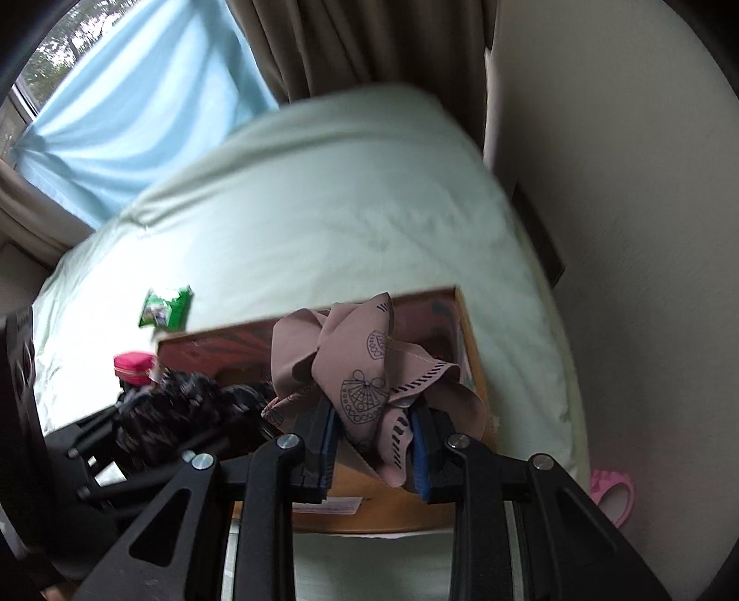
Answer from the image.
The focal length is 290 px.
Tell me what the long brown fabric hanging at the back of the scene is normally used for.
It looks like a curtain, which is normally used to cover a window and block light.
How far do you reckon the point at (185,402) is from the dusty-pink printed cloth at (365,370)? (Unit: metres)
0.102 m
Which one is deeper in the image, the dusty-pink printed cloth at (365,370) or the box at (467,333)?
the box
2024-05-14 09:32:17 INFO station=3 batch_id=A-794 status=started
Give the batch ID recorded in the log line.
The batch ID is A-794.
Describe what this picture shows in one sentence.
A black gripper holds a dusty-pink printed cloth over an open cardboard box on a pale green bed, with curtains and a window behind.
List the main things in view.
Gripper, pink printed cloth, open box, black bunched item, green packet, bed, curtains, pink object
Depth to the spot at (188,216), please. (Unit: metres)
0.470 m
